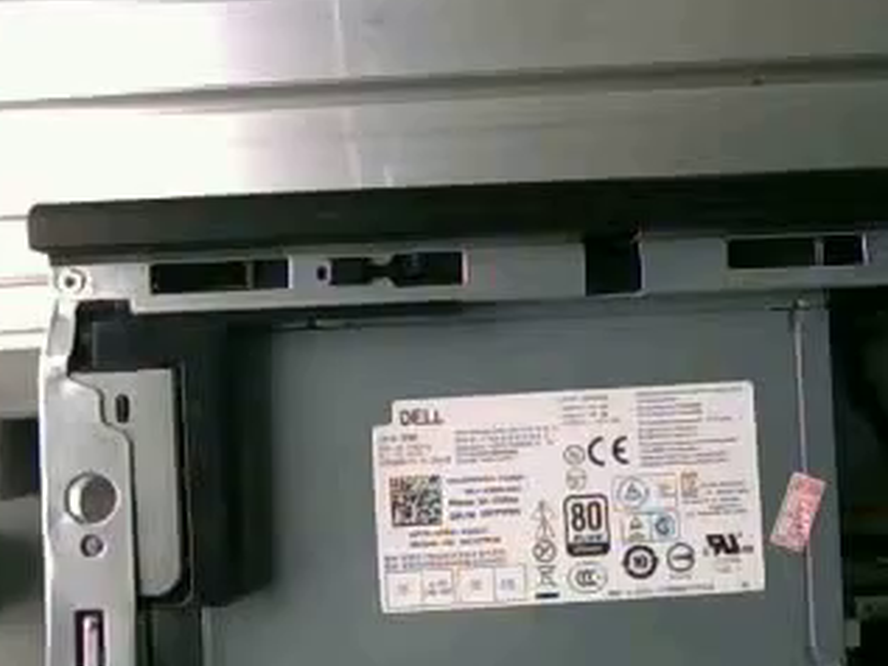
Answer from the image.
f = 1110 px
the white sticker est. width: 4.1cm
